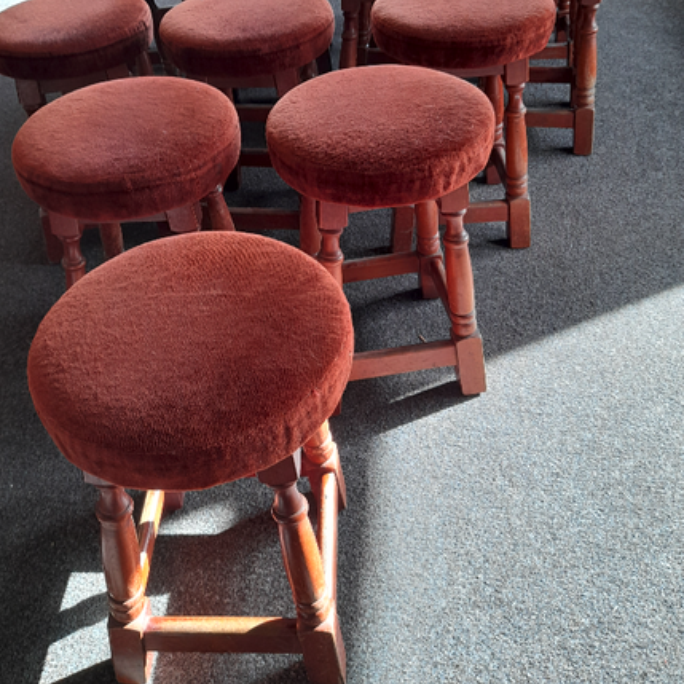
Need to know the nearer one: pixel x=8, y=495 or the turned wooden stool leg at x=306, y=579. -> turned wooden stool leg at x=306, y=579
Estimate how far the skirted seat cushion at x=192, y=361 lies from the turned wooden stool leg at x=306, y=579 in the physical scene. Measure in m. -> 0.34
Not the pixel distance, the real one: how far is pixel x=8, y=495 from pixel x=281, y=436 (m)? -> 0.76
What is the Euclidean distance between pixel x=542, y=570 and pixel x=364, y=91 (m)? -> 0.71
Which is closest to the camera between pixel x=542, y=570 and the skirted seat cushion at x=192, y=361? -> skirted seat cushion at x=192, y=361
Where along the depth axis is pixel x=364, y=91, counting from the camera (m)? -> 1.59
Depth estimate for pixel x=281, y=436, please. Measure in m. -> 1.12
